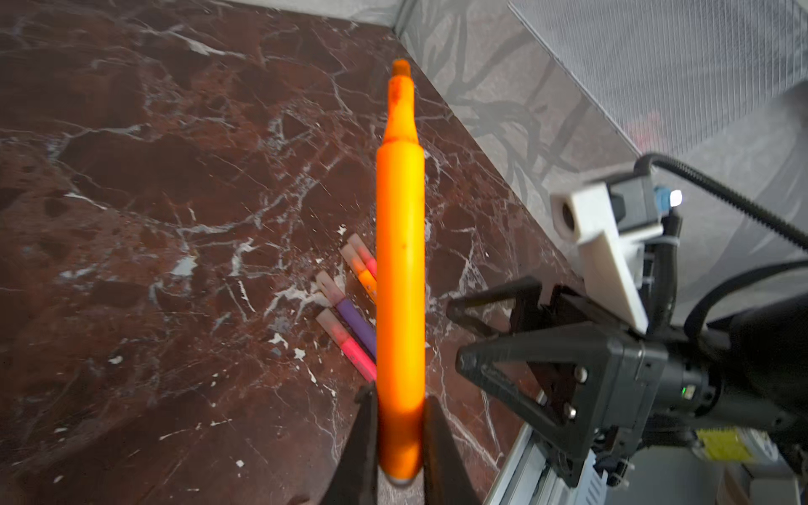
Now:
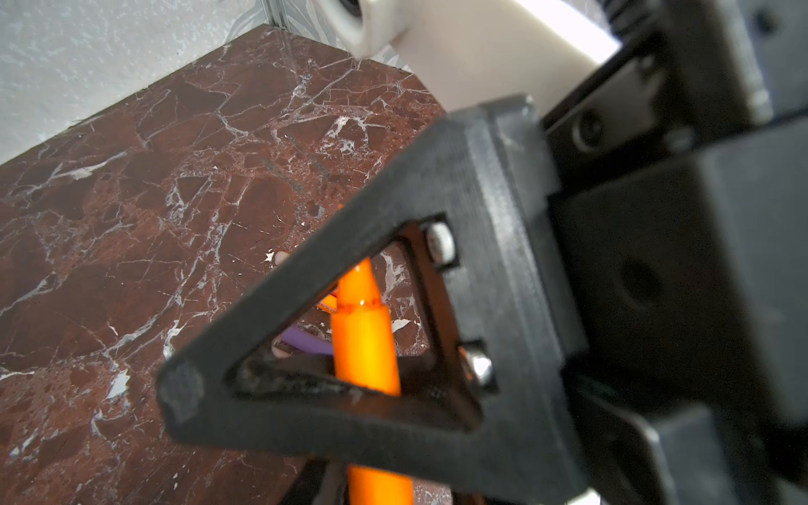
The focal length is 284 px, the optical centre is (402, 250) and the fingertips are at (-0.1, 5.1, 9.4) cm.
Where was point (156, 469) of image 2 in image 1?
[199, 361]
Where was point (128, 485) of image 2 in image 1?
[171, 362]
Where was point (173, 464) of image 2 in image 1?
[216, 364]
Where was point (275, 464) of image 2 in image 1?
[301, 407]
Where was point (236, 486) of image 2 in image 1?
[265, 409]
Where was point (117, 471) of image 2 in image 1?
[164, 344]
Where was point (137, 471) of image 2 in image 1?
[182, 354]
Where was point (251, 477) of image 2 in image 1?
[280, 408]
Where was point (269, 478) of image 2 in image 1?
[293, 416]
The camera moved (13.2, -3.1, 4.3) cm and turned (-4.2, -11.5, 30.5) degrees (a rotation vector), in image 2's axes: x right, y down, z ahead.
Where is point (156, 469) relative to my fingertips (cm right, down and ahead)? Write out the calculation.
In image 1: (199, 361)
Lens distortion: small
Without the rotation = (199, 361) rotated by (4.2, 11.5, -30.5) degrees = (344, 393)
Disparity in x = 344 - 156 = 188 px
Pixels from centre = 344 - 402 = -58 px
Depth = (focal length * move right - pixels from centre * move ahead) / disparity = (284 * 13.2 - (-58) * 4.3) / 188 = (3748.8 - (-249.4)) / 188 = 3998.2 / 188 = 21.3 cm
Right of the camera ≈ -18.5 cm
Down from the camera ≈ 15.4 cm
From the fingertips = (right, down, depth) - fingertips = (-18.5, 15.4, 21.3) - (-0.1, 5.1, 9.4) = (-18.4, 10.3, 11.9) cm
Would the fingertips close on that exact spot? no
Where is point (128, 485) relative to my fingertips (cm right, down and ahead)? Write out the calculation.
In image 1: (171, 362)
Lens distortion: small
Without the rotation = (171, 362) rotated by (4.2, 11.5, -30.5) degrees = (325, 403)
Disparity in x = 325 - 128 = 197 px
Pixels from centre = 325 - 402 = -77 px
Depth = (focal length * move right - pixels from centre * move ahead) / disparity = (284 * 13.2 - (-77) * 4.3) / 197 = (3748.8 - (-331.1)) / 197 = 4079.9 / 197 = 20.7 cm
Right of the camera ≈ -20.0 cm
Down from the camera ≈ 16.0 cm
From the fingertips = (right, down, depth) - fingertips = (-20.0, 16.0, 20.7) - (-0.1, 5.1, 9.4) = (-19.9, 10.9, 11.3) cm
Would the fingertips close on that exact spot? no
